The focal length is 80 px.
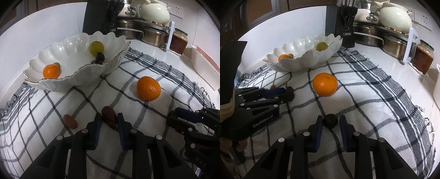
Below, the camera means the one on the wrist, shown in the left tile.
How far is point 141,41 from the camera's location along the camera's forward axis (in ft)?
1.245

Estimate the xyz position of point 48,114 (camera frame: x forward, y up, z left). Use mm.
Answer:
(129, -40, 118)

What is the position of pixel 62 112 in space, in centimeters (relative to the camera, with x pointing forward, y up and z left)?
(13.4, -3.3, 8.4)

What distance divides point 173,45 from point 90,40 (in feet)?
1.367

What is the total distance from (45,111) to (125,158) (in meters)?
0.166

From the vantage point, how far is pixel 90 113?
13.3 cm

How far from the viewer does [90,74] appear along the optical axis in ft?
0.384

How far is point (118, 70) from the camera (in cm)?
19.7

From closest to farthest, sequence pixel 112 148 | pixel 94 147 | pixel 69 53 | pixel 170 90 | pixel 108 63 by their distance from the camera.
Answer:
pixel 94 147
pixel 112 148
pixel 108 63
pixel 170 90
pixel 69 53

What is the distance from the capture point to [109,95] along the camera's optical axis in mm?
153

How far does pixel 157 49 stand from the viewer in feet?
1.034

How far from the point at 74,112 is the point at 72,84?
0.158 feet

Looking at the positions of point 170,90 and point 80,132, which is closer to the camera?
point 80,132

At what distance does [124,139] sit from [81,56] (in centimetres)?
25.9

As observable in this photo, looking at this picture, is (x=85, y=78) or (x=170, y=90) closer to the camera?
(x=85, y=78)

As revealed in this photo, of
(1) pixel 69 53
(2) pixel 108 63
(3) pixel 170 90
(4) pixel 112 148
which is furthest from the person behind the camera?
(1) pixel 69 53

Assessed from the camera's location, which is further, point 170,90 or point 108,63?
point 170,90

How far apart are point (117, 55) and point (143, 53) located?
0.673 ft

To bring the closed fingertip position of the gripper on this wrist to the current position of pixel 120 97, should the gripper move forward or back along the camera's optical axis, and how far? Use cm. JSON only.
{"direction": "forward", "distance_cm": 1.9}

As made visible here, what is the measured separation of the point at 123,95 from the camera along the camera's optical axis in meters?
0.152

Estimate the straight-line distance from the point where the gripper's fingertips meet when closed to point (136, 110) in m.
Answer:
0.046

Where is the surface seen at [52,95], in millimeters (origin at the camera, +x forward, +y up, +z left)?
(159, -3, 126)

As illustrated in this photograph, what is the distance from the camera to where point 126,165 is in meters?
0.080

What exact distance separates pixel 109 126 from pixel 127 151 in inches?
1.79

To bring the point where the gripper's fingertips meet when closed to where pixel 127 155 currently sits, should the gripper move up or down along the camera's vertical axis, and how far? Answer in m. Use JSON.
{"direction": "down", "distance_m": 0.048}

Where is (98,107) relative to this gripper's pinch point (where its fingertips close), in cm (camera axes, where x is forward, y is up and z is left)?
(0.8, 1.2, 1.7)

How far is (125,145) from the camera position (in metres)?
0.064
